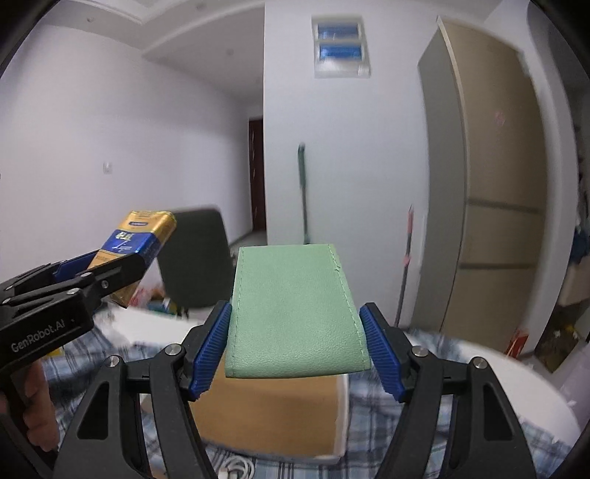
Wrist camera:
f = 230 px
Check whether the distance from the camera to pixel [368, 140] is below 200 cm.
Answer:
yes
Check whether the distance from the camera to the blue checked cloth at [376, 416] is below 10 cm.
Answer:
no
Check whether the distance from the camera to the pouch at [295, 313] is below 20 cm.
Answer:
yes
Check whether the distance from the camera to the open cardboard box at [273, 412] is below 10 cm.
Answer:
no
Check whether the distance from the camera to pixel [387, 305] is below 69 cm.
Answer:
no
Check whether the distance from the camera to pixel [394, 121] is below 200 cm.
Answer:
yes
